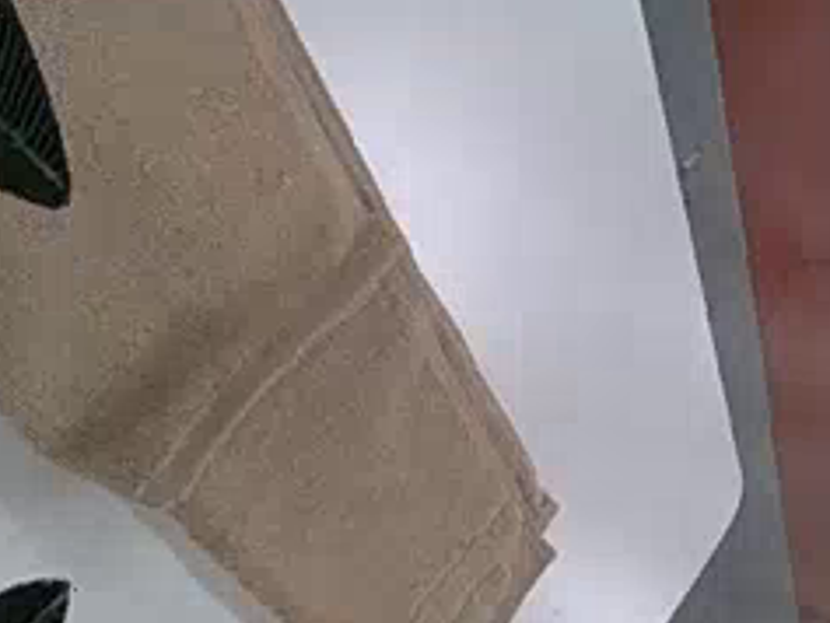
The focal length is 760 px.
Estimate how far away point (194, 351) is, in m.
0.303
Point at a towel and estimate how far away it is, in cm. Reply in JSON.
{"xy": [194, 323], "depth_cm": 30.0}
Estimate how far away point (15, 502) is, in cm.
28.3
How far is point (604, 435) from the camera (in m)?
0.546
